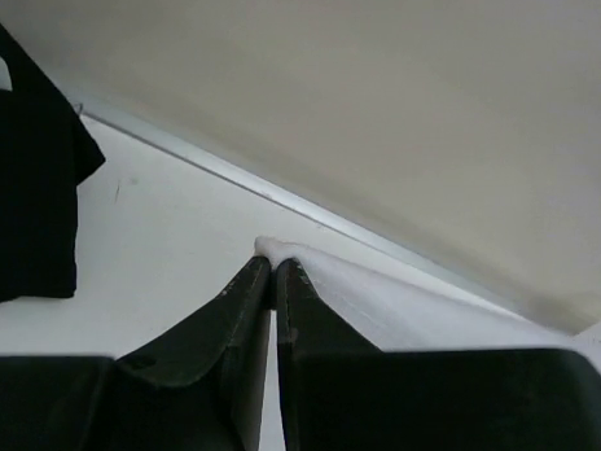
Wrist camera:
(1) From where this photo was taken, how far away is pixel (191, 213), in metres? Number only.
Solution: 0.514
(2) How much extra distance from the camera does pixel (437, 252) have compared with pixel (281, 134), in metres? Number only.
Solution: 0.139
(3) Depth to pixel (295, 320), please. (Unit: metres) Number only.
Solution: 0.095
(4) What depth does the camera see pixel (201, 138) at, in metres? Number only.
Solution: 0.546
(5) Along the viewing direction, how far away is pixel (220, 377), in metres? Number only.
Solution: 0.072
(6) What's the depth of pixel (95, 78) in this frame, in metres? Number only.
Solution: 0.500
